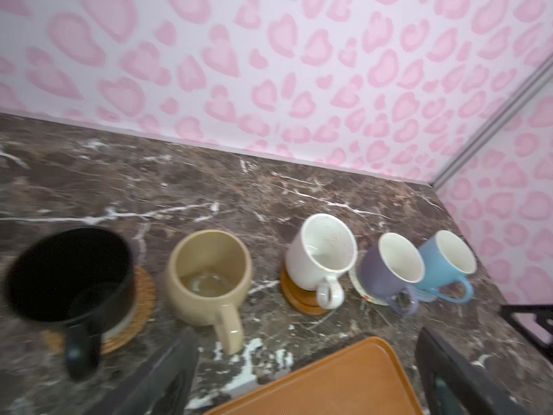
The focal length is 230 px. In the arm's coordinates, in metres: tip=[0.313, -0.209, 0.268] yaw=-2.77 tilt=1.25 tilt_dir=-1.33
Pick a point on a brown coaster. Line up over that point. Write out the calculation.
Brown coaster: pixel (300, 298)
Spot straight below the gripper: (222, 409)
Offset right in the image ≈ 0.092 m
Offset up in the image ≈ 0.129 m
Image right, in the arm's axes = (cos(yaw), sin(yaw)) = (cos(-2.77), sin(-2.77)) = (-0.932, -0.363)
Image up, in the arm's axes = (-sin(yaw), cos(yaw)) = (0.363, -0.932)
Move = offset right * image right + offset up * image up = 0.092 * (-0.932, -0.363) + 0.129 * (0.363, -0.932) = (-0.039, -0.154) m
Goal = tip + move = (0.313, -0.209) + (-0.039, -0.154) = (0.274, -0.363) m
Distance to move = sqrt((-0.039)^2 + (-0.154)^2) = 0.159 m
Lined up already (within 0.02 m)? 0.159 >= 0.02, so no
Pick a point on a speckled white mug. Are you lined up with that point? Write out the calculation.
Speckled white mug: pixel (307, 267)
Spot straight below the gripper: (222, 409)
Offset right in the image ≈ 0.075 m
Offset up in the image ≈ 0.139 m
Image right, in the arm's axes = (cos(yaw), sin(yaw)) = (cos(-2.77), sin(-2.77)) = (-0.932, -0.363)
Image up, in the arm's axes = (-sin(yaw), cos(yaw)) = (0.363, -0.932)
Move = offset right * image right + offset up * image up = 0.075 * (-0.932, -0.363) + 0.139 * (0.363, -0.932) = (-0.019, -0.157) m
Goal = tip + move = (0.313, -0.209) + (-0.019, -0.157) = (0.294, -0.366) m
Distance to move = sqrt((-0.019)^2 + (-0.157)^2) = 0.158 m
Lined up (within 0.02 m)? 0.158 >= 0.02, so no
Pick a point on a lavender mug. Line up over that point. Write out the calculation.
Lavender mug: pixel (404, 260)
Spot straight below the gripper: (222, 409)
Offset right in the image ≈ 0.275 m
Offset up in the image ≈ 0.199 m
Image right, in the arm's axes = (cos(yaw), sin(yaw)) = (cos(-2.77), sin(-2.77)) = (-0.932, -0.363)
Image up, in the arm's axes = (-sin(yaw), cos(yaw)) = (0.363, -0.932)
Move = offset right * image right + offset up * image up = 0.275 * (-0.932, -0.363) + 0.199 * (0.363, -0.932) = (-0.184, -0.285) m
Goal = tip + move = (0.313, -0.209) + (-0.184, -0.285) = (0.129, -0.494) m
Distance to move = sqrt((-0.184)^2 + (-0.285)^2) = 0.339 m
Lined up already (within 0.02 m)? 0.339 >= 0.02, so no
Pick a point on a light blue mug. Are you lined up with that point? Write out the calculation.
Light blue mug: pixel (455, 267)
Spot straight below the gripper: (222, 409)
Offset right in the image ≈ 0.337 m
Offset up in the image ≈ 0.173 m
Image right, in the arm's axes = (cos(yaw), sin(yaw)) = (cos(-2.77), sin(-2.77)) = (-0.932, -0.363)
Image up, in the arm's axes = (-sin(yaw), cos(yaw)) = (0.363, -0.932)
Move = offset right * image right + offset up * image up = 0.337 * (-0.932, -0.363) + 0.173 * (0.363, -0.932) = (-0.251, -0.284) m
Goal = tip + move = (0.313, -0.209) + (-0.251, -0.284) = (0.062, -0.493) m
Distance to move = sqrt((-0.251)^2 + (-0.284)^2) = 0.379 m
Lined up (within 0.02 m)? 0.379 >= 0.02, so no
